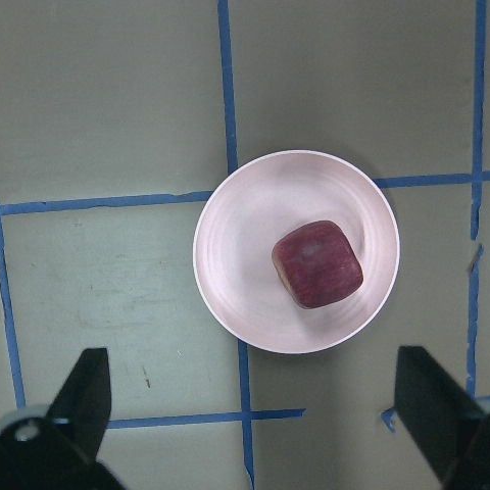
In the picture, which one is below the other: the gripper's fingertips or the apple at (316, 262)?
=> the gripper's fingertips
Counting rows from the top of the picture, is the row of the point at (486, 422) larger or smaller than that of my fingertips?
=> larger
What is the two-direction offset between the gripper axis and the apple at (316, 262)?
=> 2.6 inches right, 1.1 inches down
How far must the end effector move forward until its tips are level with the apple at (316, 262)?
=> 9.5 inches
